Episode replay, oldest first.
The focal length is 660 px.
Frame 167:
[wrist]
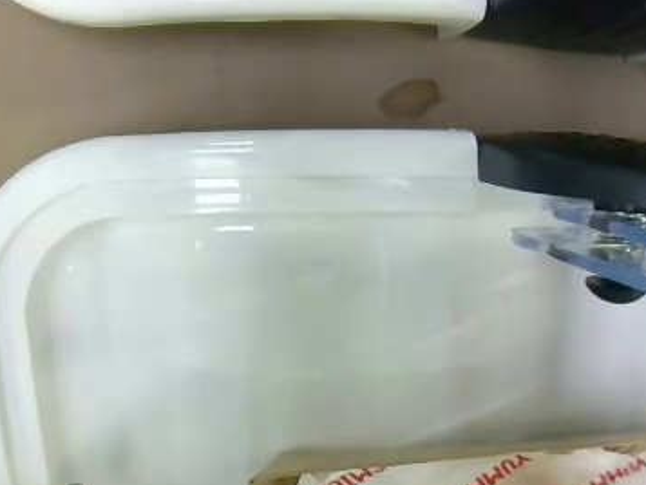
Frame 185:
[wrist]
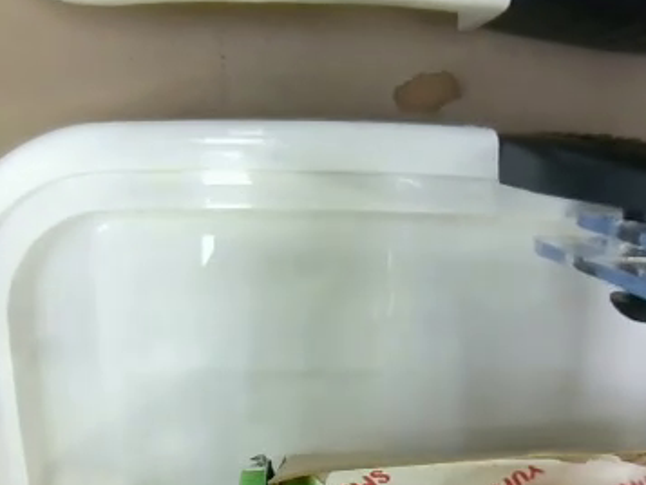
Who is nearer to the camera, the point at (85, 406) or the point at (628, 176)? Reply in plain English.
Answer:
Of the point at (628, 176) and the point at (85, 406), the one nearer the lens is the point at (628, 176).
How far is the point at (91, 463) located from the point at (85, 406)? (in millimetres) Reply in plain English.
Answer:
The vector from the point at (91, 463) to the point at (85, 406) has a length of 18 millimetres.
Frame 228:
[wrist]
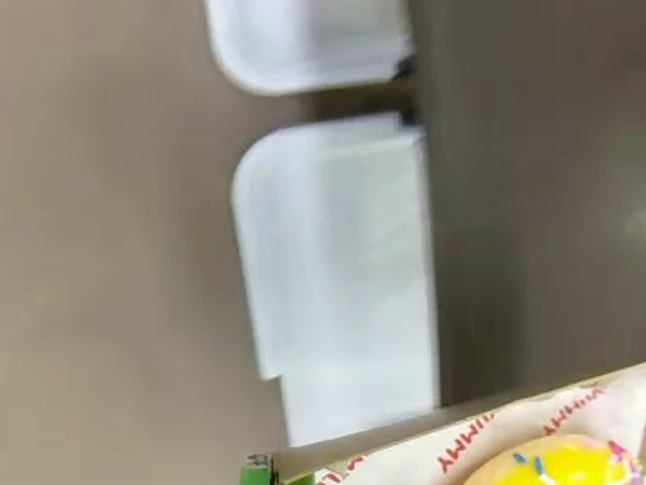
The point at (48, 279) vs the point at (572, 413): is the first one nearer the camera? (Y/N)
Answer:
N
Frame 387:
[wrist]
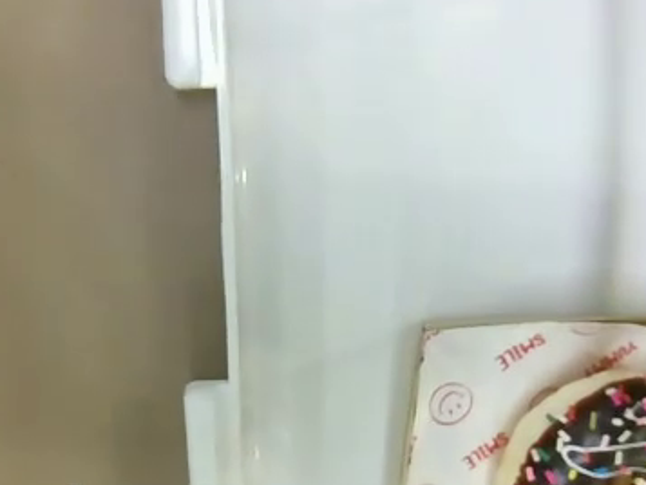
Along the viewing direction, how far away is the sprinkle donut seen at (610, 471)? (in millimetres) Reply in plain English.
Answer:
The sprinkle donut seen at (610, 471) sits 219 millimetres from the camera.
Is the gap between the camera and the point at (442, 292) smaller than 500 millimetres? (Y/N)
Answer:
Y
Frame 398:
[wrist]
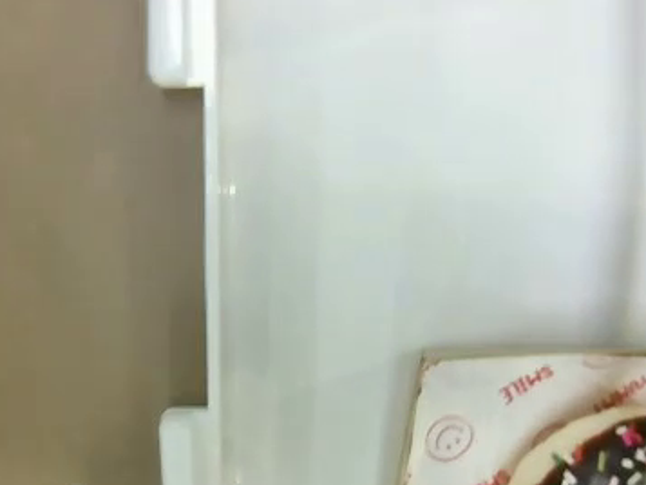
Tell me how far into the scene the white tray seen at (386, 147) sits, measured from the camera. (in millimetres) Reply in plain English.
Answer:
The camera is separated from the white tray seen at (386, 147) by 208 millimetres.
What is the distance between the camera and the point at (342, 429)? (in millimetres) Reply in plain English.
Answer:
The distance between the lens and the point at (342, 429) is 223 millimetres.
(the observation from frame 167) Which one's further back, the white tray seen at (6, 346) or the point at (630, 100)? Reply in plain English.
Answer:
Of the white tray seen at (6, 346) and the point at (630, 100), the one sitting further away is the point at (630, 100).
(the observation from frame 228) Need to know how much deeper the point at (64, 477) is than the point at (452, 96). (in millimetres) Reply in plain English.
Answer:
Relative to the camera, the point at (64, 477) is deeper than the point at (452, 96) by 185 millimetres.
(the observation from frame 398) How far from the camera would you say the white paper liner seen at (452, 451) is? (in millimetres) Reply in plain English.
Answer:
The camera's distance to the white paper liner seen at (452, 451) comes out to 228 millimetres.
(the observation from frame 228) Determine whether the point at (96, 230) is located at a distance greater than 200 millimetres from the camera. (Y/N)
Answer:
Y
